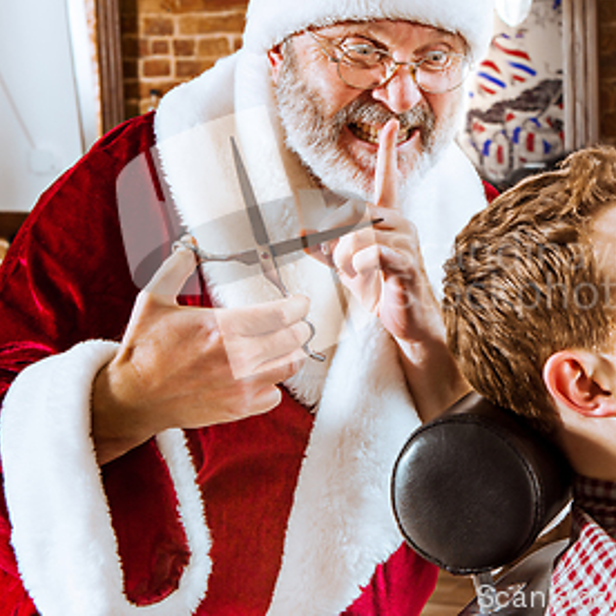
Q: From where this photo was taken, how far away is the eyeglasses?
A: Approximately 40.8 inches
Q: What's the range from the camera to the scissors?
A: Approximately 41.6 inches
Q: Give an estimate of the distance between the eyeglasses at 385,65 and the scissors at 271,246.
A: Approximately 6.7 inches
